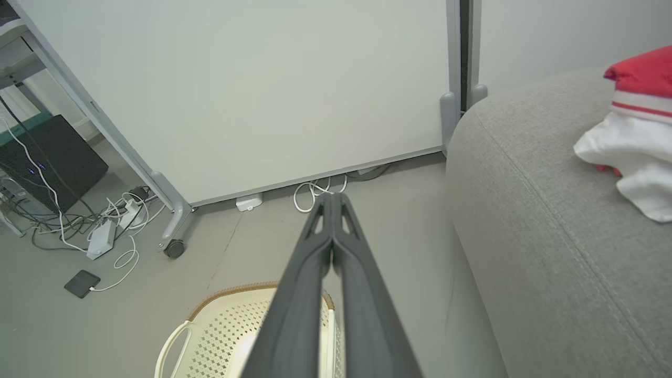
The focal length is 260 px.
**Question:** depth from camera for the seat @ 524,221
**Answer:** 252 millimetres.

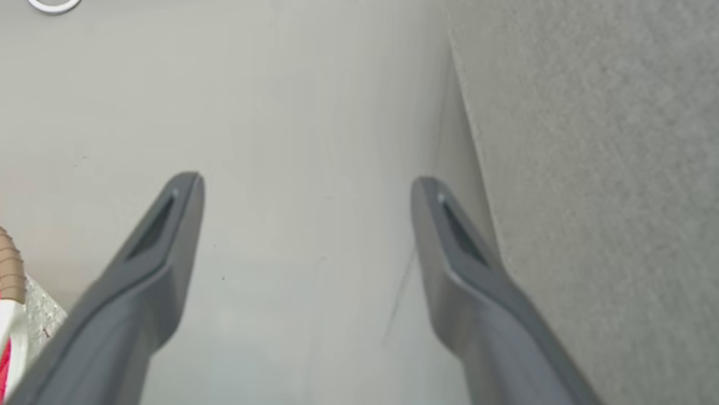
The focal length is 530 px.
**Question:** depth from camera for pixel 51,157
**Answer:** 461 millimetres.

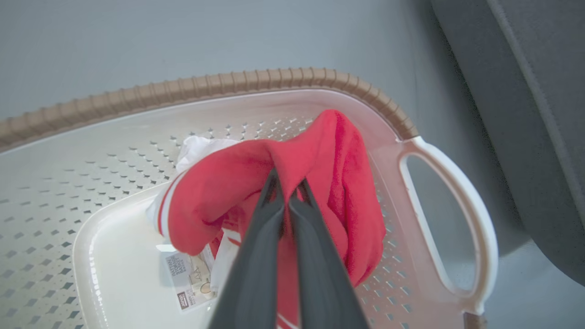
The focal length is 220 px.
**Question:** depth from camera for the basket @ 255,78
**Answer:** 125 millimetres.

